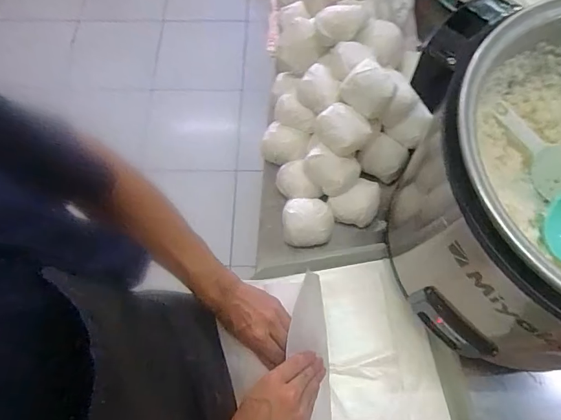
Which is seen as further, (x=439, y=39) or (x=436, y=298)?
(x=436, y=298)

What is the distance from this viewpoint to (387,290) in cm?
61.9

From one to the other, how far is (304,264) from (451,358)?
262mm

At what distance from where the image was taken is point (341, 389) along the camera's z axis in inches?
21.75

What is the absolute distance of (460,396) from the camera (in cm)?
56.1

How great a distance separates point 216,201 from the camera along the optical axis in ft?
6.683

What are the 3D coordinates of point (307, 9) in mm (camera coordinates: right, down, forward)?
(55, -391, 796)

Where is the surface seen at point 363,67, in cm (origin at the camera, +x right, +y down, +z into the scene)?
(12.5, -21.3, 60.3)

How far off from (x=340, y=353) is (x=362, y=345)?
1.38 inches

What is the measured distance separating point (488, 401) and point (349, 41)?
1.935 ft

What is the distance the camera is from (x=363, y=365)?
56.9 cm

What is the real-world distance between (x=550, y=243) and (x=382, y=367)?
0.921 feet

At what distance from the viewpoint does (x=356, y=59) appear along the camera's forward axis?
62.1cm

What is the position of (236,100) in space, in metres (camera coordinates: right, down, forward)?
(-0.217, -0.551, 2.065)

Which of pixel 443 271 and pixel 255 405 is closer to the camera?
pixel 255 405

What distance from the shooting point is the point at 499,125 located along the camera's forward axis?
1.573 ft

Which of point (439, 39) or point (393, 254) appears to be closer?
point (439, 39)

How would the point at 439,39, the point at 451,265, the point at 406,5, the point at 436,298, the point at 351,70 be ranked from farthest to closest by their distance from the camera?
the point at 406,5, the point at 351,70, the point at 451,265, the point at 436,298, the point at 439,39

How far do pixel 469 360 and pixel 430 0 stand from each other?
687 millimetres

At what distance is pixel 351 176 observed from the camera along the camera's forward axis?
2.034 ft

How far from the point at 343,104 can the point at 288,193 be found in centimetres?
16.7

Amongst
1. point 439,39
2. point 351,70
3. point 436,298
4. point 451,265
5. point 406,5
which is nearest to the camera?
point 439,39

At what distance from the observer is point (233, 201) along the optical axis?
1.963 metres
